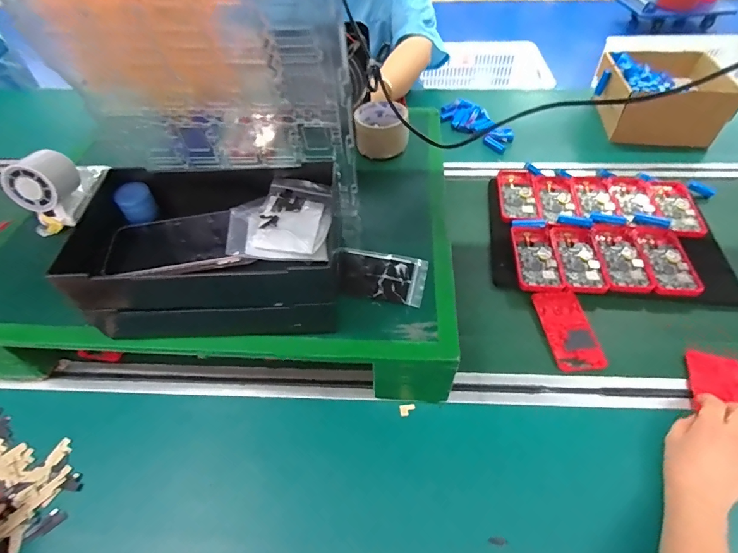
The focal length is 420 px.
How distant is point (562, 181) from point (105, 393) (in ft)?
2.546

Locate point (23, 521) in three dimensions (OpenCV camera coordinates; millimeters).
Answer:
(-365, 259, 445)

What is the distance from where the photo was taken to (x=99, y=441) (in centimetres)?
49.9

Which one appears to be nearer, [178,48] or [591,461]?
[178,48]

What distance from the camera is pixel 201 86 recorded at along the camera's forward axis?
1.297 ft

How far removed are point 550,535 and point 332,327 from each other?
13.81 inches

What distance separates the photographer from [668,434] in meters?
0.470

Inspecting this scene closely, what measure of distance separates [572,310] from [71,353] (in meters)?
0.677

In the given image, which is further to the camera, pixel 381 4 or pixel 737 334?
pixel 381 4

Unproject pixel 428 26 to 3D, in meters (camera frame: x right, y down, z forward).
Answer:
(0.126, -0.535, 0.901)

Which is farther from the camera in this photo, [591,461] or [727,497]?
[591,461]

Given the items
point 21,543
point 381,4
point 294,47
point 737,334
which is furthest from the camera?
point 381,4

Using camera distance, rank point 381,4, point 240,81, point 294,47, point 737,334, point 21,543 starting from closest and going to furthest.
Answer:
point 294,47 < point 240,81 < point 21,543 < point 737,334 < point 381,4

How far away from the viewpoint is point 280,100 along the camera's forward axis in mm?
404

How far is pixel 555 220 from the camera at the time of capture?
68.1 centimetres

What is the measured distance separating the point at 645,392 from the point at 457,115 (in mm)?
627

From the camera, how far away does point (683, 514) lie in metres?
0.389

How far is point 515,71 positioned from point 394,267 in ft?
6.185

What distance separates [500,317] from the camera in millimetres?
598

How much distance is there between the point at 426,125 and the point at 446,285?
1.137 feet

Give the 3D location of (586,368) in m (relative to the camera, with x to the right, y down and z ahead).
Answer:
(0.277, 0.117, 0.537)

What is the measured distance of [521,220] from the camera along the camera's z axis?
68.7cm

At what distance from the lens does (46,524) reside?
446 millimetres
